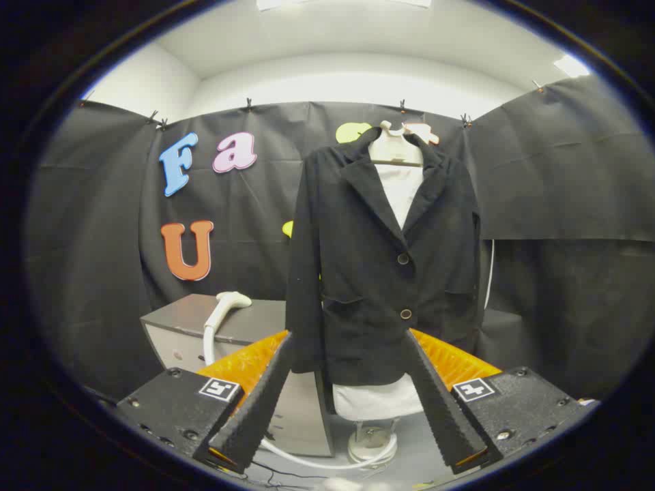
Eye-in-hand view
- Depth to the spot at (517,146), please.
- 56 cm
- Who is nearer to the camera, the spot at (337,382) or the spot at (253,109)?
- The spot at (337,382)
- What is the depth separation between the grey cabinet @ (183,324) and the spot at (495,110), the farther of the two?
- 18 cm
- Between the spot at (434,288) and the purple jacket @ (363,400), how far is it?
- Can't see any purple jacket
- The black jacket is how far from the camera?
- 41 cm
